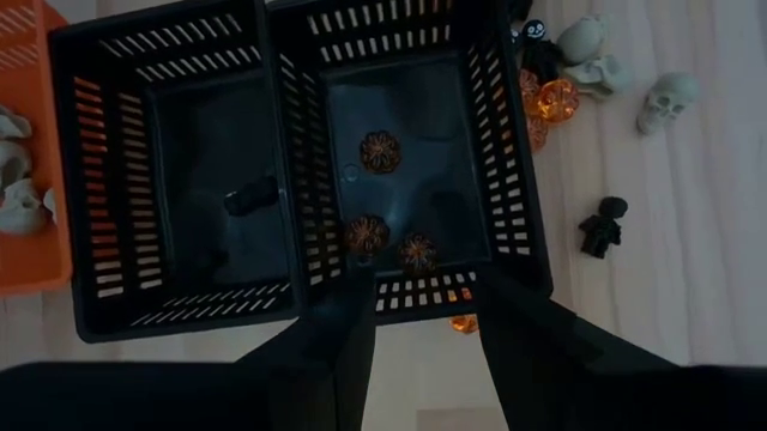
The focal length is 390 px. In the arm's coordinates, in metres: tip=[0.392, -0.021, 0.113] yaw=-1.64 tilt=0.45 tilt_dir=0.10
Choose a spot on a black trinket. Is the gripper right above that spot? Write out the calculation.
Black trinket: at (251, 195)
Spot straight below the gripper: (422, 267)
Offset right in the picture ~ -0.101 m
Offset up in the picture ~ 0.042 m
Picture right, in the arm's axes = (cos(yaw), sin(yaw)) = (cos(-1.64), sin(-1.64)) = (-0.069, -0.998)
Picture up, in the arm's axes = (-sin(yaw), cos(yaw)) = (0.998, -0.069)
Move = offset right * picture right + offset up * picture up = -0.101 * (-0.069, -0.998) + 0.042 * (0.998, -0.069) = (0.049, 0.098) m
New position = tip + move = (0.392, -0.021) + (0.049, 0.098) = (0.441, 0.077) m
Length of the move = sqrt(0.049**2 + 0.098**2) = 0.110 m
Lined up (within 0.02 m)? 0.110 >= 0.02, so no
